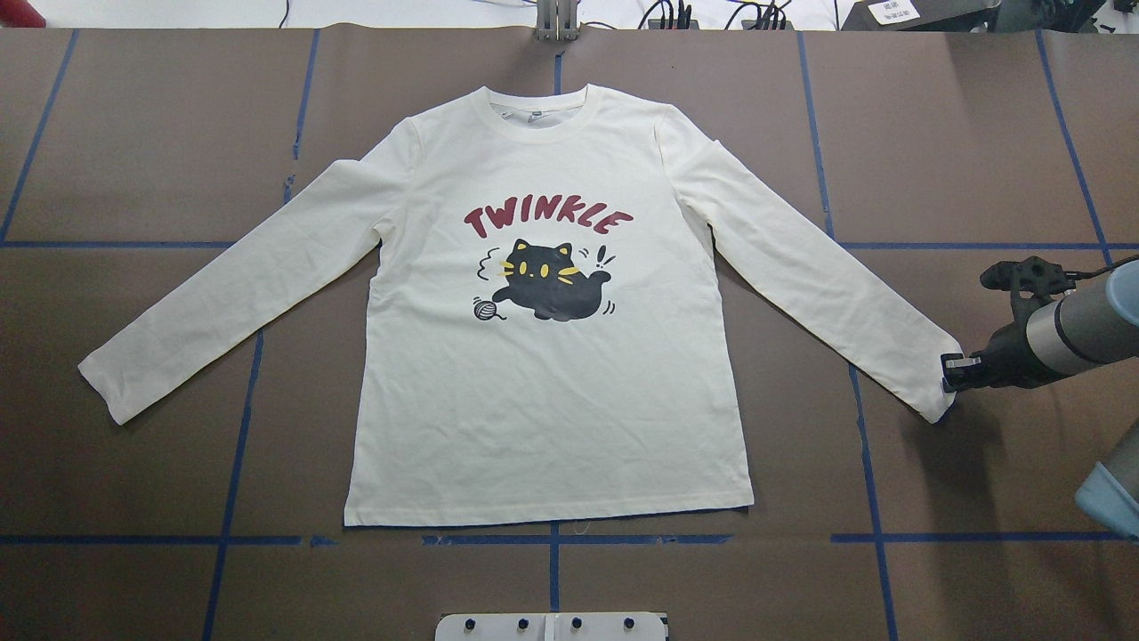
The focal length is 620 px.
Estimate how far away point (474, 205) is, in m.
0.93
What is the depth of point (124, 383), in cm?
81.7
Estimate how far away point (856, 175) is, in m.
0.94
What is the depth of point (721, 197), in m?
0.92
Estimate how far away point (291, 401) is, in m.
0.82
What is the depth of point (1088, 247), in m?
0.91
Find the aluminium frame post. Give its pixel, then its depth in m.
(557, 20), 0.990 m
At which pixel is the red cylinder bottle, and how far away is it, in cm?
(13, 13), 110.9 cm
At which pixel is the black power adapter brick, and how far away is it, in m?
(955, 15), 1.123 m
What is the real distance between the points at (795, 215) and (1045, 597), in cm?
57.1
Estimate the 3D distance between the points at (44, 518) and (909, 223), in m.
1.22
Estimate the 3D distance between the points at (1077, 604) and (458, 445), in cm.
77.0
